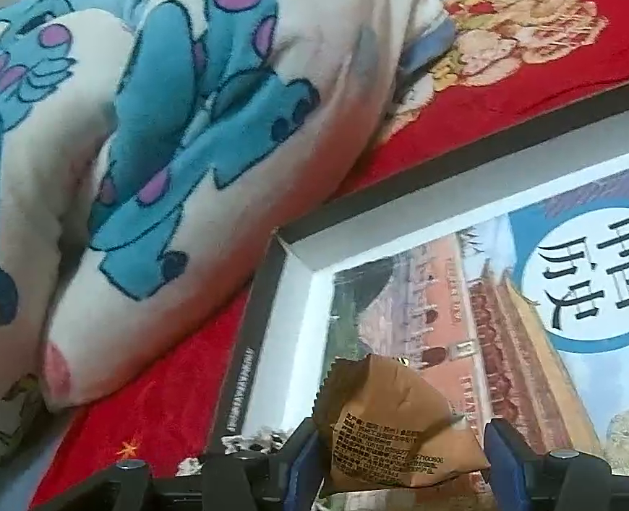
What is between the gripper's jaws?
A small brown wrapped packet
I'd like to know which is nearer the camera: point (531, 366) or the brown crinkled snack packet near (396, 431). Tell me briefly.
The brown crinkled snack packet near (396, 431) is in front.
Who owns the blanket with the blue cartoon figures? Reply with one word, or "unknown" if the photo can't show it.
Unknown
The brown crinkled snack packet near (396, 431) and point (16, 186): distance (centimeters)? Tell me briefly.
They're about 35.7 cm apart.
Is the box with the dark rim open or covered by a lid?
Open, with no lid on
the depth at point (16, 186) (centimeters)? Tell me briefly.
I'd estimate 36.5 cm.
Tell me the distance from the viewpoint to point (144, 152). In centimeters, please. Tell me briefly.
37.5 cm, roughly.
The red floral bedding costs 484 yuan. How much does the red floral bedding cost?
484 yuan
